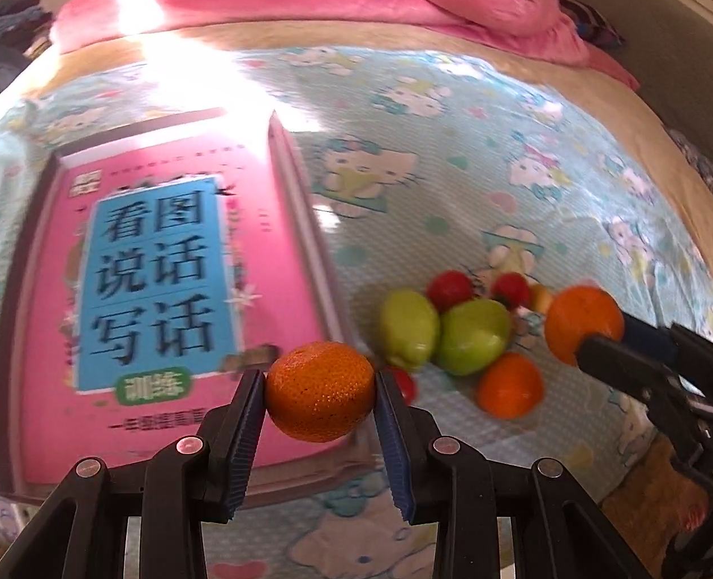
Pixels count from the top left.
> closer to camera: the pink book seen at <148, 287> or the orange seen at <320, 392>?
orange
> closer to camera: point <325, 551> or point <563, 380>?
point <325, 551>
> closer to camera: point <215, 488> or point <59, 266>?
point <215, 488>
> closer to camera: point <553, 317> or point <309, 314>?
point <553, 317>
